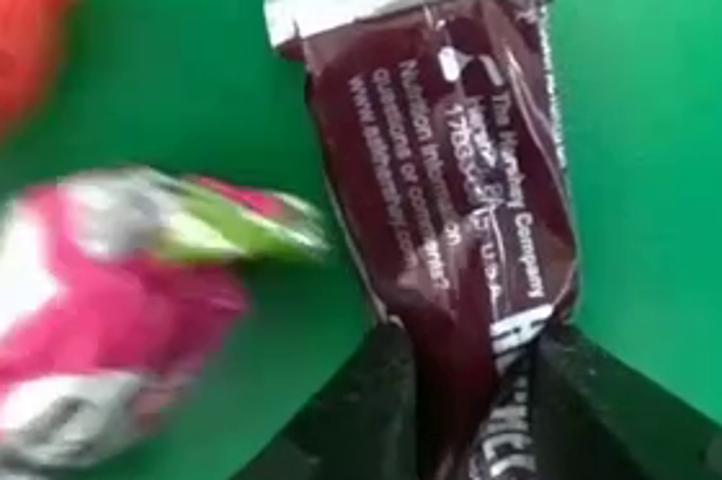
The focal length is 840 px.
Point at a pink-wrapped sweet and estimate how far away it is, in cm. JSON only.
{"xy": [91, 300], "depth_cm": 8.8}
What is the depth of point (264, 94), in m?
0.10
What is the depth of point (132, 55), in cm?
10.1
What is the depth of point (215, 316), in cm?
9.7
